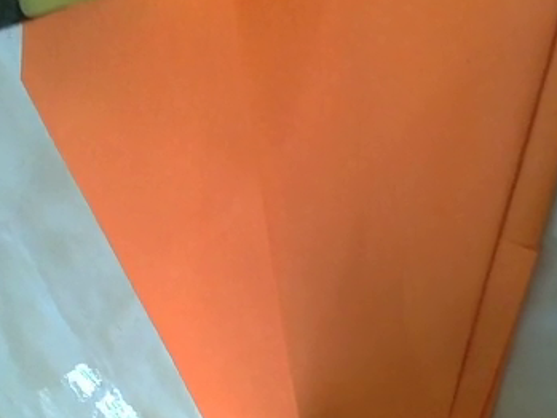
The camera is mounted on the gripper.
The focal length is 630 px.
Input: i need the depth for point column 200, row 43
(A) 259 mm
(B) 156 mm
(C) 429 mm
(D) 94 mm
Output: (D)
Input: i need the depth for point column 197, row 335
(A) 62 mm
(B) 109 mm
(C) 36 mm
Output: (B)
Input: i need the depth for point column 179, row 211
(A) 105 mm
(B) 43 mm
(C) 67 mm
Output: (A)
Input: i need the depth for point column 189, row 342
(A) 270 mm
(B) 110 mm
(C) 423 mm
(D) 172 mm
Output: (B)
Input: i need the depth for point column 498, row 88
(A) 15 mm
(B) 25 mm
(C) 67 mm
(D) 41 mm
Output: (C)
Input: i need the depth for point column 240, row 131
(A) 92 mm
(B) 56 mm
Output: (A)
